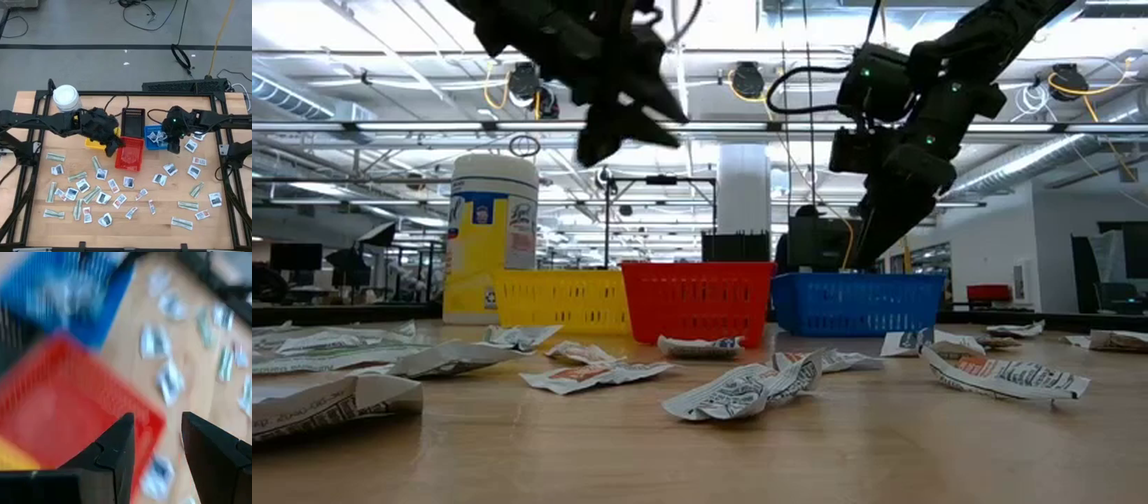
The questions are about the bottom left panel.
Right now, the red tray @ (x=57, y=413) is 17.6 centimeters from the gripper tips.
